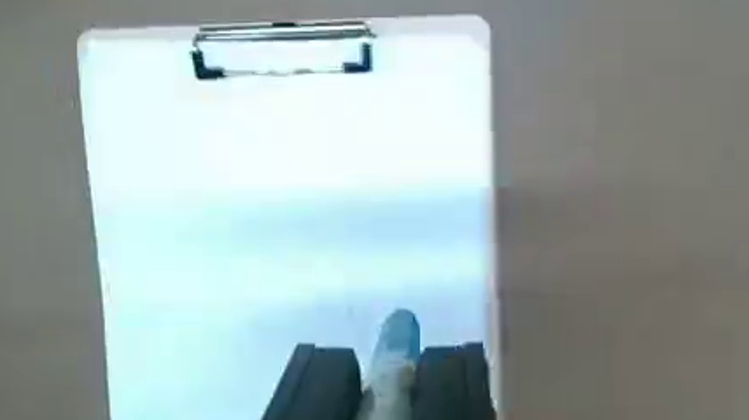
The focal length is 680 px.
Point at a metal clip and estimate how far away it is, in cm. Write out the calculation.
Position in the image: (249, 49)
Edges: (191, 53), (371, 44)
Size in pixels = sqrt((371 - 191)^2 + (53 - 44)^2) = 180 px
Real size ≈ 9.7 cm
Depth = focal length * real size / size in pixels = 680 * 9.7 / 180 = 36.6 cm
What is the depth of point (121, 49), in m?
0.361
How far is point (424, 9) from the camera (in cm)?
37.0
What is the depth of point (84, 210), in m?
0.371
